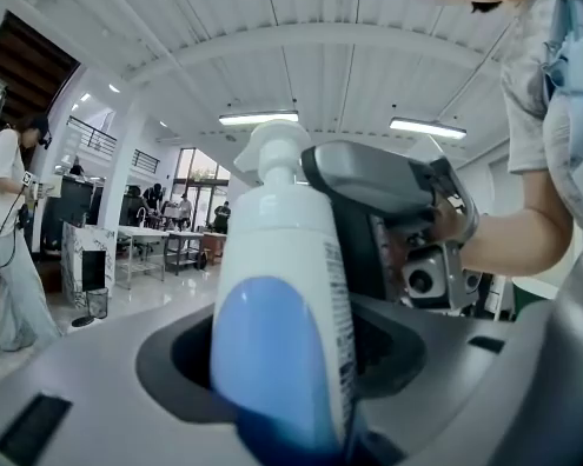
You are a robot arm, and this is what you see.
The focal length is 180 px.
(1) How far apart, point to point, are the spot at pixel (238, 101) and the spot at pixel (353, 73) (cm)? A rough figure will do.
Solution: 167
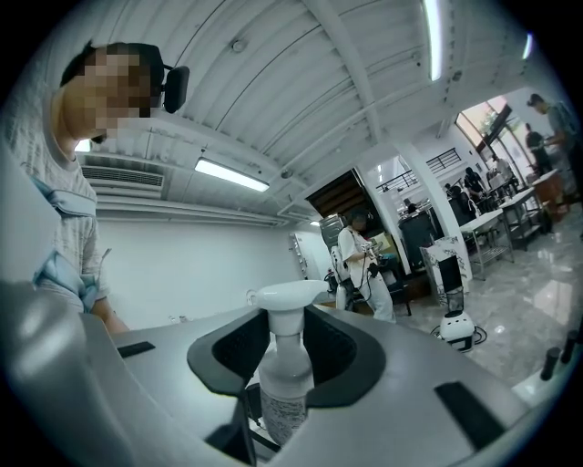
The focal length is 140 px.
(2) How far apart, point to point, are the spot at pixel (402, 210) and the spot at pixel (397, 138) (cm)? A rough figure will do.
Solution: 172
